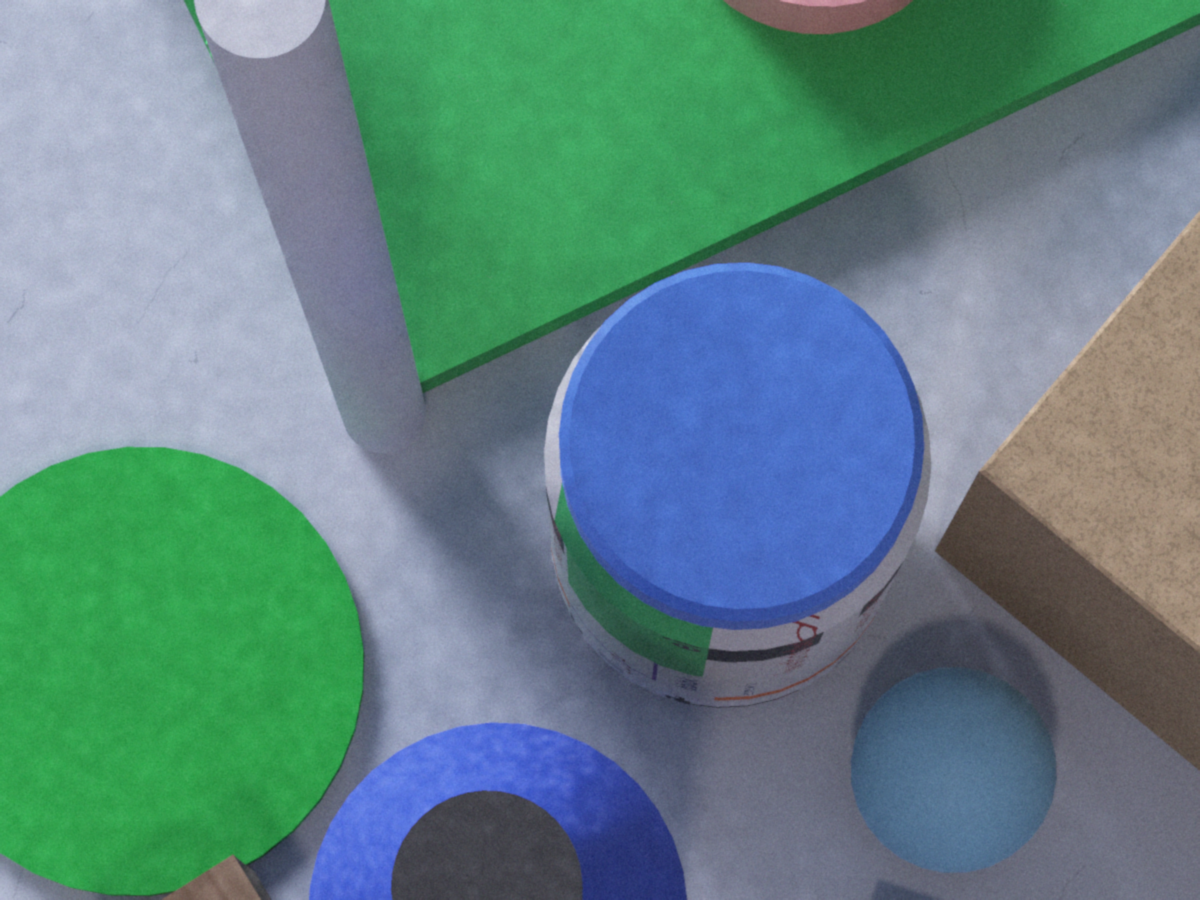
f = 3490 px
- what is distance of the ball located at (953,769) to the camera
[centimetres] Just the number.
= 70.7
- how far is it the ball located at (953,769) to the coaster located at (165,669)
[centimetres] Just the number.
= 17.2
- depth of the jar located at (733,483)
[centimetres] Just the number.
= 64.7
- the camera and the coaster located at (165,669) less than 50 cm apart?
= No
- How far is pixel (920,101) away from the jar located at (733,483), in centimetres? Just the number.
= 15.3
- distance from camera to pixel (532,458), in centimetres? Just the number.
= 76.3
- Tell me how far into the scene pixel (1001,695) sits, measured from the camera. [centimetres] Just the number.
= 71.8
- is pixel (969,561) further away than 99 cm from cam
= No
